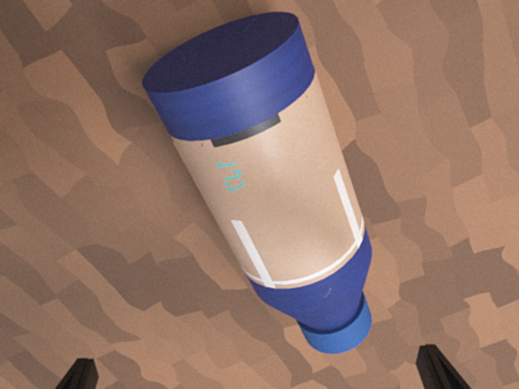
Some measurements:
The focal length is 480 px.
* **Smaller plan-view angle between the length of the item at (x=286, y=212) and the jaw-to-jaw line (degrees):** 70
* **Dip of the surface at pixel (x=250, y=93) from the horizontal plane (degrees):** 17
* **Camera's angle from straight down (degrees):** 35
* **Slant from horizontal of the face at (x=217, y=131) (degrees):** 12
